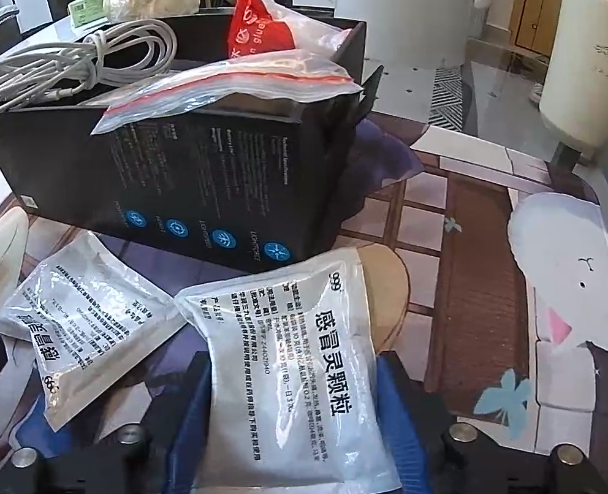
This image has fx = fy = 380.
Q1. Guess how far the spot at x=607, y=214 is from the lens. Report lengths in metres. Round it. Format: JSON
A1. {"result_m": 0.19}

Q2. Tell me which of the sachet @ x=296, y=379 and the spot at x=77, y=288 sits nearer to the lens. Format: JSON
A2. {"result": "sachet @ x=296, y=379"}

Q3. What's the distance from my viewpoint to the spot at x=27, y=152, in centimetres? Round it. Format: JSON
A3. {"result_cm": 14}

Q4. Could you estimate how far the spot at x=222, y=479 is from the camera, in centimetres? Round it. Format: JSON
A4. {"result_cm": 10}

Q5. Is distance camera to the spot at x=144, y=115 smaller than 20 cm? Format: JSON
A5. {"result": true}

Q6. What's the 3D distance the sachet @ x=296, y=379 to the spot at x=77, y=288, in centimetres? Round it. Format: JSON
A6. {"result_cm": 10}

